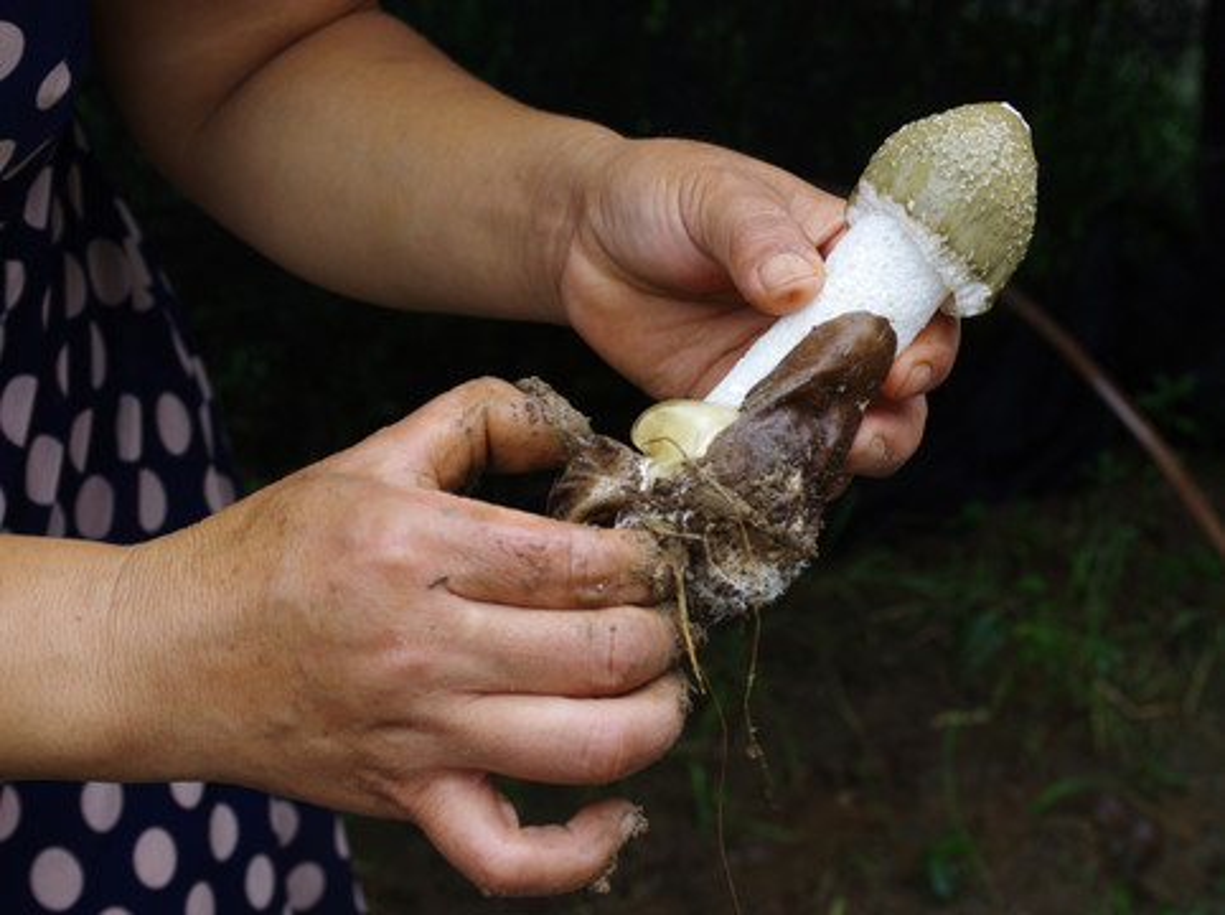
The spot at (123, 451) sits 50 centimeters from the camera.
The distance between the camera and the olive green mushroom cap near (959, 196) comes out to 43 centimeters.
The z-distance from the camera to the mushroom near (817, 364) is 43 centimeters.
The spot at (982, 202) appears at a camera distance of 43 centimeters.
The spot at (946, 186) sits 43 centimeters from the camera.
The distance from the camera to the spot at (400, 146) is 49 centimeters.
